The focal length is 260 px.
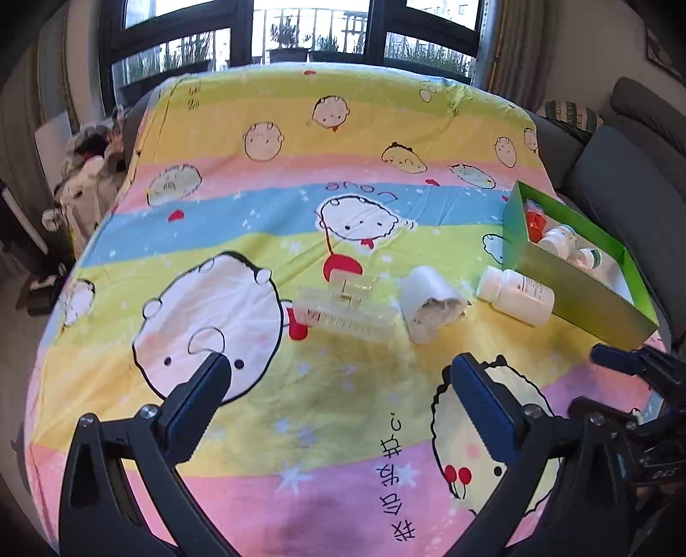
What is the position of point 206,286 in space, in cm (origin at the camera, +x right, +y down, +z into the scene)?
(-13.4, 0.6, 23.2)

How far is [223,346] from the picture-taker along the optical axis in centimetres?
20.1

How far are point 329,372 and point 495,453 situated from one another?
15.0 cm

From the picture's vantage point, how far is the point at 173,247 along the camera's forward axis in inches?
10.69

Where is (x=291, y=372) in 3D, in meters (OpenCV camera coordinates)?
(-0.041, 0.072, 0.194)

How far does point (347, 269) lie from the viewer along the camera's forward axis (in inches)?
10.75

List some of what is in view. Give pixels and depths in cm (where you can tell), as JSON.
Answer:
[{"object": "clear plastic hair clip", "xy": [343, 306]}, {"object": "green box", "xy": [570, 291], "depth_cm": 21.6}, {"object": "cartoon-print bedsheet", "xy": [300, 214], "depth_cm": 32.9}]

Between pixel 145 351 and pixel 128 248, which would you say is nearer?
pixel 145 351

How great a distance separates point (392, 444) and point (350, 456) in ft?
0.101

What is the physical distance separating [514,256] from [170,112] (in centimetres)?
61.5

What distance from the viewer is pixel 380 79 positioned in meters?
0.441

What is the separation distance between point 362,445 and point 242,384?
0.101 metres

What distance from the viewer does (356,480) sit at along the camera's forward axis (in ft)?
0.449

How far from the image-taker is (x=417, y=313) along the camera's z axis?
212mm

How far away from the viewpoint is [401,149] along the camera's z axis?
0.505 m

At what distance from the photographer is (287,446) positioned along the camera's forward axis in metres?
0.153

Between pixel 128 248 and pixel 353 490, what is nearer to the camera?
pixel 353 490

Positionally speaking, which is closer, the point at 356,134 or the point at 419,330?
the point at 419,330
